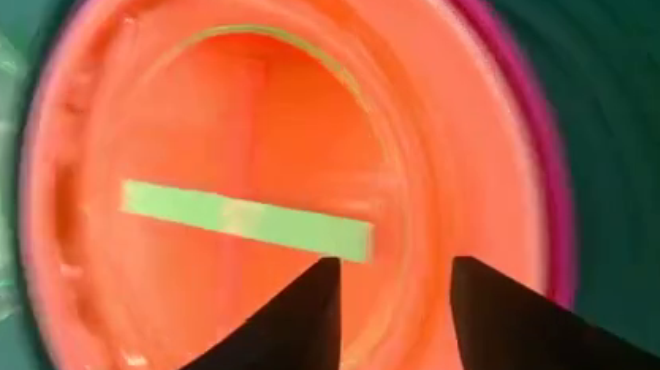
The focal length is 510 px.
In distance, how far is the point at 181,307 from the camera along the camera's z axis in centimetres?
17.0

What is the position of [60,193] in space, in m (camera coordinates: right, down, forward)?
(-0.094, 0.003, 0.181)

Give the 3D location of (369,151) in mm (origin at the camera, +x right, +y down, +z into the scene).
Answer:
(10, -9, 130)

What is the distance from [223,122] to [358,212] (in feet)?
0.18

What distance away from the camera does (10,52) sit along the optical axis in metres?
0.24

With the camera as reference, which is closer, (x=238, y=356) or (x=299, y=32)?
(x=238, y=356)

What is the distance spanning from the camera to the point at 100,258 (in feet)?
0.58

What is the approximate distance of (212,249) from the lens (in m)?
0.17

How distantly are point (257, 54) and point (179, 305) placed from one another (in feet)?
0.28

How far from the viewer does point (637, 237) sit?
0.12 metres

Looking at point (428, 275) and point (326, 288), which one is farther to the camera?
point (428, 275)

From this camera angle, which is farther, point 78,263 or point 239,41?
point 78,263

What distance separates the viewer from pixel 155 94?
0.17 metres

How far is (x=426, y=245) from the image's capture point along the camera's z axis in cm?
12.0

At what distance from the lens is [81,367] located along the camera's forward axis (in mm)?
173

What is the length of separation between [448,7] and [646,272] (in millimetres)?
76

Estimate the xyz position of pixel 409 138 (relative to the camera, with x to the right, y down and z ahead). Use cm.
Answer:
(1.8, -1.1, 11.9)

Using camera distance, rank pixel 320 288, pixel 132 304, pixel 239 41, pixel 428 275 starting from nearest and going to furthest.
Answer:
pixel 320 288
pixel 428 275
pixel 239 41
pixel 132 304

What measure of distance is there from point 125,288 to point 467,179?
12.4cm

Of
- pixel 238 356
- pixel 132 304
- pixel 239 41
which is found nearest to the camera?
pixel 238 356

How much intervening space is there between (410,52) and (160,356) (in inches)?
5.02

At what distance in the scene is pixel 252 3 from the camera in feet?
0.46

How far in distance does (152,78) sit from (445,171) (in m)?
0.10
